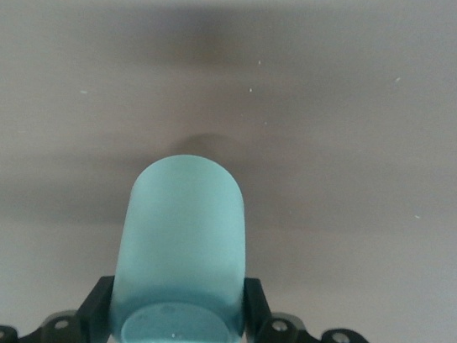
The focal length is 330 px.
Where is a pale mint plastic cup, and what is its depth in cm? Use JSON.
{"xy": [176, 308], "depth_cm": 11.7}
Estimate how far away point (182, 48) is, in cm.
19.8
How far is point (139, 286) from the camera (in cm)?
12.1
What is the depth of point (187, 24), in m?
0.191
